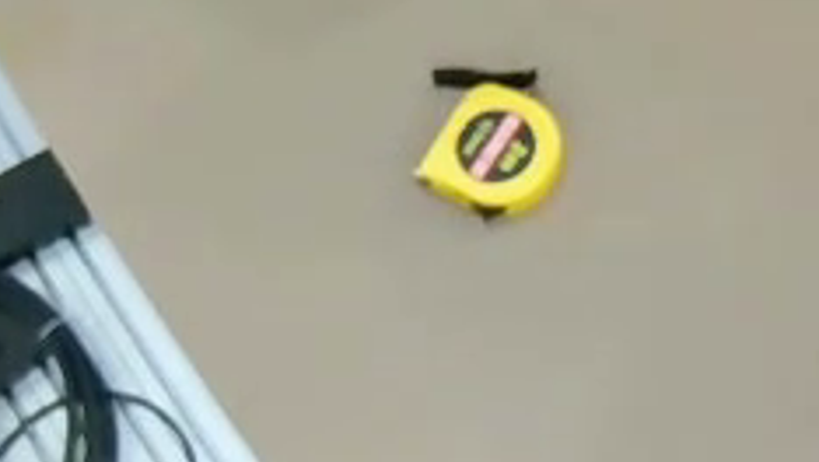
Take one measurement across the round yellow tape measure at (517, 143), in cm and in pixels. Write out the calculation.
Real span ≈ 6.3 cm
Opposite edges: (437, 140), (562, 146)
Apparent span = √((562 - 437)² + (146 - 140)²) = 125 px
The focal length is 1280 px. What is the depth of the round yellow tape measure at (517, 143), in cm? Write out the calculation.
Depth = focal length · real span / apparent span = 1280 · 6.3 / 125 = 64.5 cm
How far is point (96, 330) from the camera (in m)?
0.826
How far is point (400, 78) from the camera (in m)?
0.676
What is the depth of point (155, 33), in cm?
73.0
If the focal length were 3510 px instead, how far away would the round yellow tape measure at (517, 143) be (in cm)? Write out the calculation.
Depth = focal length · real span / apparent span = 3510 · 6.3 / 125 = 176.9 cm
